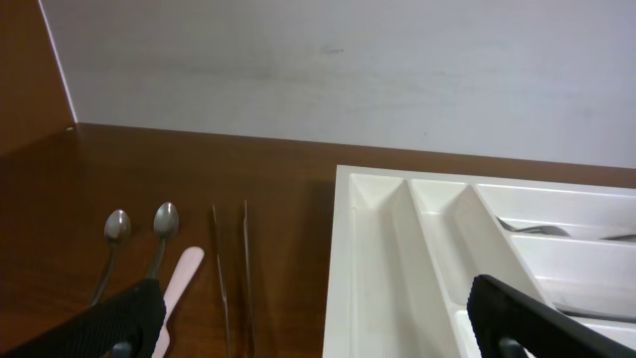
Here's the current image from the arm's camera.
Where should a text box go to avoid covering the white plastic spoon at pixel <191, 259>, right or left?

Right.

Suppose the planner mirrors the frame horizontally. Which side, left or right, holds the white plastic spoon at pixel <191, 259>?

Right.

